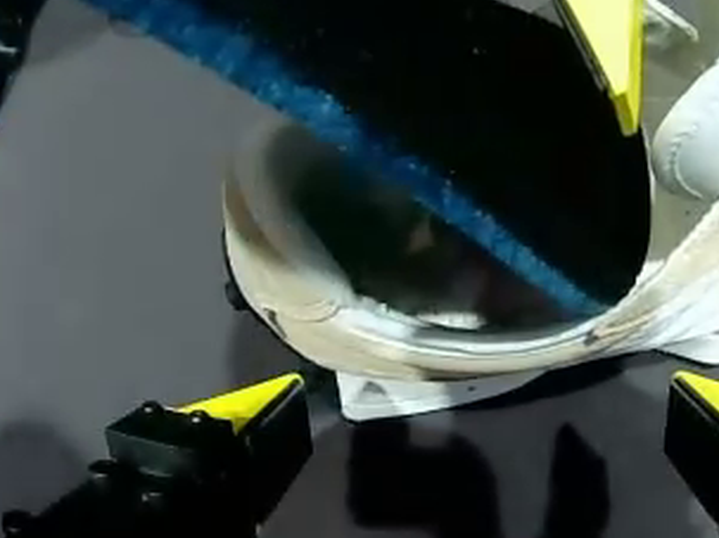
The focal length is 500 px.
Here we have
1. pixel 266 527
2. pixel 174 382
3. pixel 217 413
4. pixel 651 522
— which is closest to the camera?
pixel 217 413

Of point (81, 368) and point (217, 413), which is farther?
point (81, 368)

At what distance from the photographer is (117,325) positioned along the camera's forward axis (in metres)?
0.236

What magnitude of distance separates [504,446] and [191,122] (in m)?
0.233

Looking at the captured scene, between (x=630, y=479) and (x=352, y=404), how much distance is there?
0.115 metres

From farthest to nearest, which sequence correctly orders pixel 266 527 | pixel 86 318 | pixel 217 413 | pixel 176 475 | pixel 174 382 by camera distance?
1. pixel 86 318
2. pixel 174 382
3. pixel 266 527
4. pixel 217 413
5. pixel 176 475

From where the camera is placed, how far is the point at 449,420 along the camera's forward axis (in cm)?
19.3

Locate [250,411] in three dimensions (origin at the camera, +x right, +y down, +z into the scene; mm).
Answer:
(-24, 30, 102)

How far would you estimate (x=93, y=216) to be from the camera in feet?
0.860

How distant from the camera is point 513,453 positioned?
18.3cm

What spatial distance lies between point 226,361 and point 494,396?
0.116 m

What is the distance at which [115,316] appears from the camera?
23.8 cm

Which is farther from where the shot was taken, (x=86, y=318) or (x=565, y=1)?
(x=86, y=318)

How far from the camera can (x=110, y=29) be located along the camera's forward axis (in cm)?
32.4

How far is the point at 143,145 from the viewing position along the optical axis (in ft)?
0.896

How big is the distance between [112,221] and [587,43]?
10.02 inches

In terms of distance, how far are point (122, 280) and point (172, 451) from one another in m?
0.192

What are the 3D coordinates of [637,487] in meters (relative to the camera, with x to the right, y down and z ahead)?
(0.105, 0.092, 0.167)

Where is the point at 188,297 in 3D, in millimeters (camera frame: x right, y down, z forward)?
(-83, 15, 234)

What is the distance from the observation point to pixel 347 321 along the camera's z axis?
0.116m

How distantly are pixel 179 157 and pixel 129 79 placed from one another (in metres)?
0.091

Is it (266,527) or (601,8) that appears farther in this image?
(266,527)

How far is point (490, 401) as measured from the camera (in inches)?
7.56
